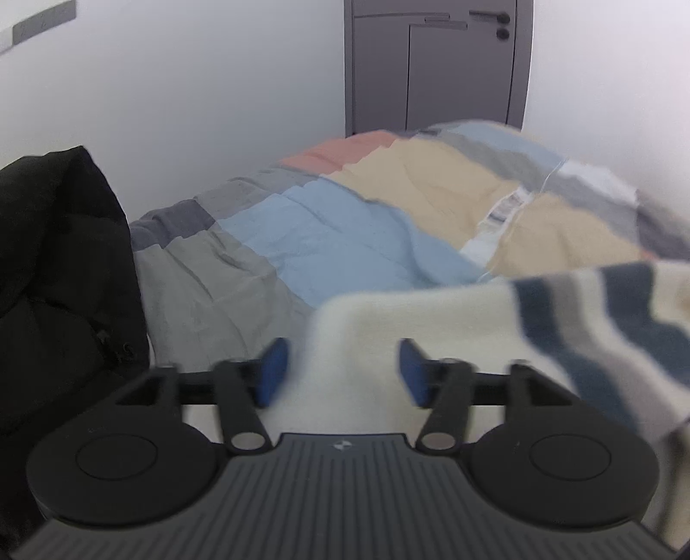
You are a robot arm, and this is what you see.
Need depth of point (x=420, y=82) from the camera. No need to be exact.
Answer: 129cm.
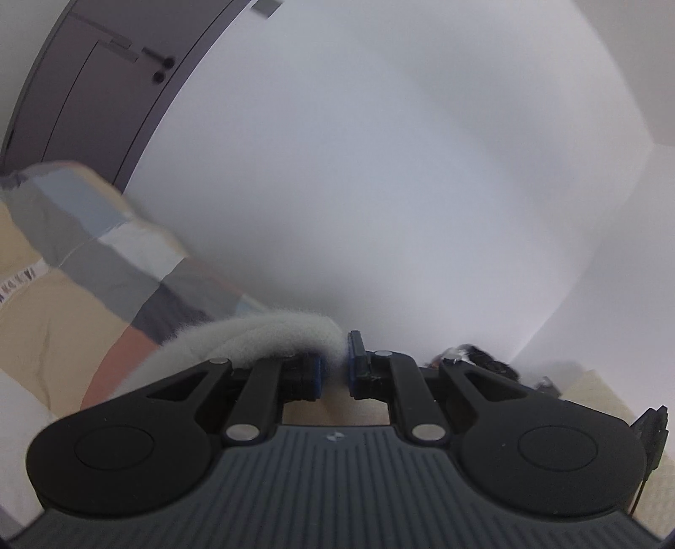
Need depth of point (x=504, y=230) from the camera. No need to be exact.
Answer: 138cm.
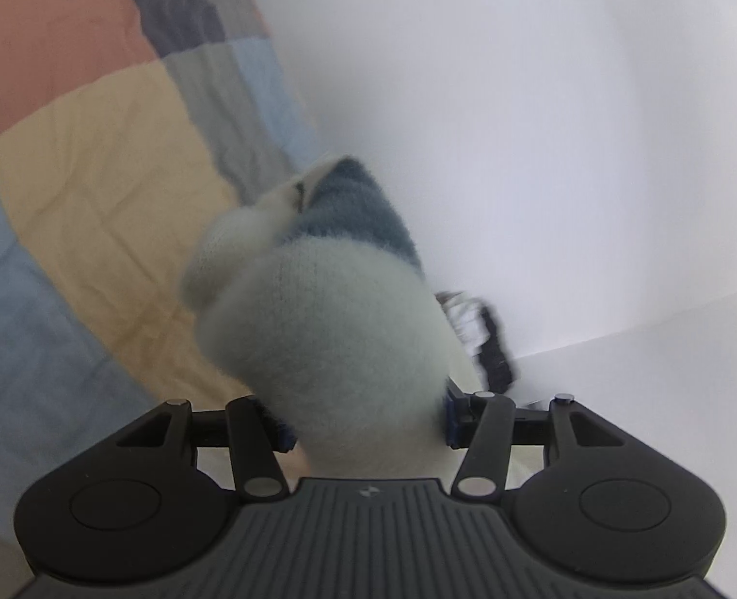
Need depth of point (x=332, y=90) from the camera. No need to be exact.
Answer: 106cm.
